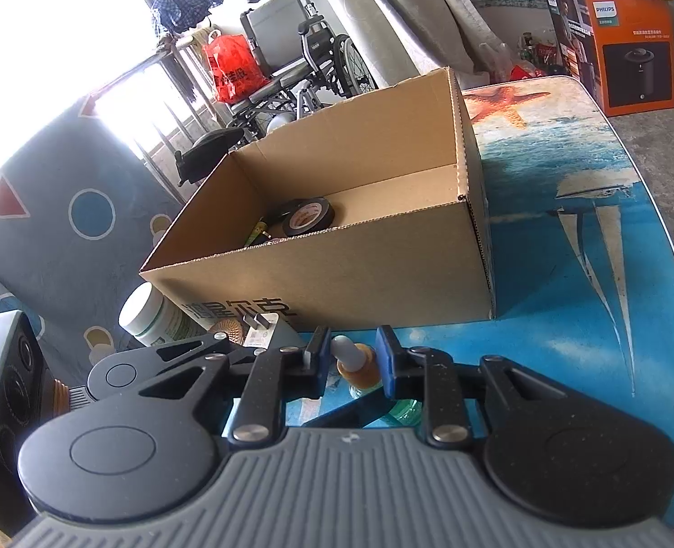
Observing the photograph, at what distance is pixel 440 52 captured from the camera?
1.062m

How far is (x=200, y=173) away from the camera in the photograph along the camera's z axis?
117.2 cm

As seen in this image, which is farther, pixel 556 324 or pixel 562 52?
pixel 562 52

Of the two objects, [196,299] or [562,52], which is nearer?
[196,299]

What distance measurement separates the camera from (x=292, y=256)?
21.8cm

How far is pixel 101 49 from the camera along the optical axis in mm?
1247

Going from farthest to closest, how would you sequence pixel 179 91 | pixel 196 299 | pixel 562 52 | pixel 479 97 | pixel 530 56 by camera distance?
pixel 179 91, pixel 530 56, pixel 562 52, pixel 479 97, pixel 196 299

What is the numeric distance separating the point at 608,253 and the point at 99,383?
0.351m

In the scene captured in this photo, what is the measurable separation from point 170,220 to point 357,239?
154.0 centimetres

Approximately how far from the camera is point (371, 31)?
3.478 feet

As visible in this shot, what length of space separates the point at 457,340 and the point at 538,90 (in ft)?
1.385

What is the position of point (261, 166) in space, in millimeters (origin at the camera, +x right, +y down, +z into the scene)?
(-105, -147, 444)

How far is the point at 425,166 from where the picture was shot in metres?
0.379

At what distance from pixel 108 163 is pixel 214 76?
62.1cm

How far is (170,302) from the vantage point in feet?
0.992

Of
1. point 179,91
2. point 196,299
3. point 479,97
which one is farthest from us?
point 179,91

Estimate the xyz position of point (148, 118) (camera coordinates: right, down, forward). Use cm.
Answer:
(-99.0, -78.5, 142.7)

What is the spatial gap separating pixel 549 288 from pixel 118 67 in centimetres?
214.9

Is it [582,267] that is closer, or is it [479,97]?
[582,267]

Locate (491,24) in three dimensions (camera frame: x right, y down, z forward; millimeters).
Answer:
(820, -1328, 1306)

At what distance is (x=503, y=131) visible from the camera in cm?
36.6

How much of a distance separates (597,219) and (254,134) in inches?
66.04

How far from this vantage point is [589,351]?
0.174 metres
